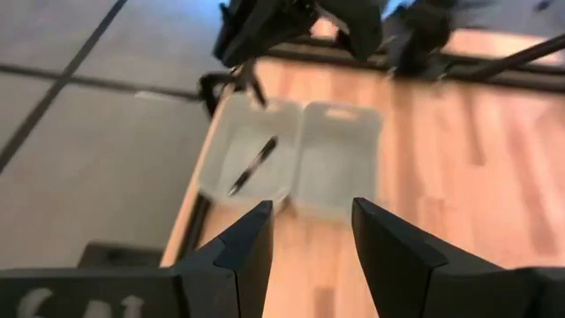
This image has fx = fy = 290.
Measured sideways from the fingers, the position of the black pen is 4.5 cm left.
Projected onto the approach axis, the distance from the fingertips to the black pen comes to 41.6 cm.
